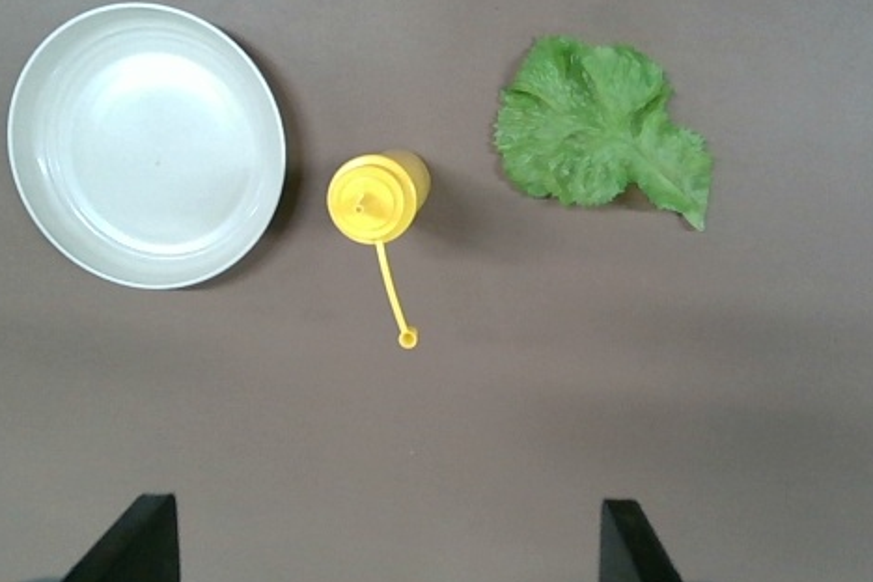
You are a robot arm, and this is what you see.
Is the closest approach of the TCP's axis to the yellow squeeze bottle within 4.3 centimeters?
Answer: No
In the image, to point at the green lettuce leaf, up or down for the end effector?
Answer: up
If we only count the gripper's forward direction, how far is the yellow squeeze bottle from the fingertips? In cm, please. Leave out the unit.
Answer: 21.7
